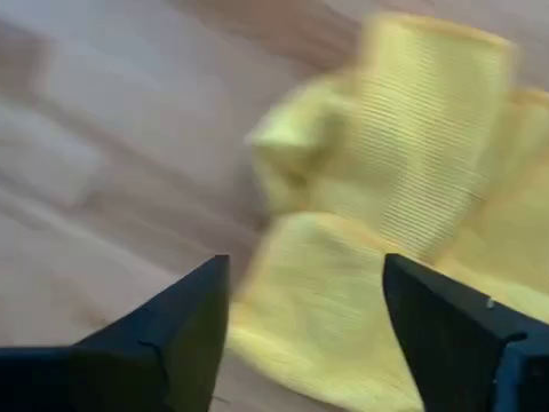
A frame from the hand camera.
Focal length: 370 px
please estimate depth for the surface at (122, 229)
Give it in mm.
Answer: 214 mm
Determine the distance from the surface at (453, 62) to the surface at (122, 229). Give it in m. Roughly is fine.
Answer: 0.19 m
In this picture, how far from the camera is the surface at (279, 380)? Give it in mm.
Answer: 196 mm
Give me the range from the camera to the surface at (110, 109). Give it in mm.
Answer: 207 mm
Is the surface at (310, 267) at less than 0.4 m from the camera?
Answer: yes
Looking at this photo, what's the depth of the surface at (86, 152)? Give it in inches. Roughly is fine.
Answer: 8 in
